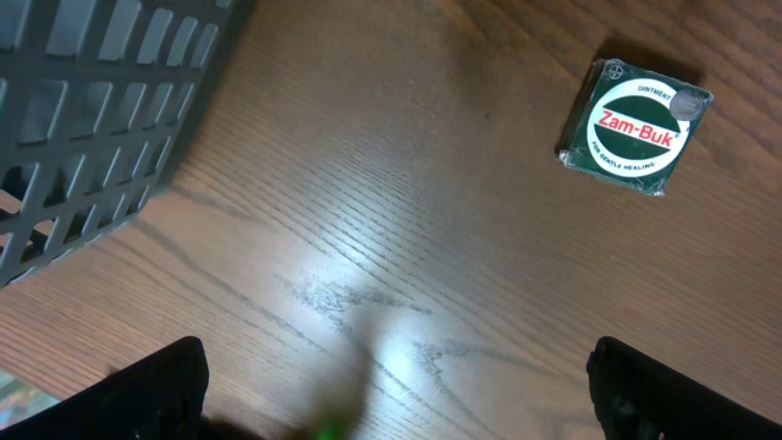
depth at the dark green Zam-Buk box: 226 millimetres
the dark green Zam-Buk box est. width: 65 millimetres
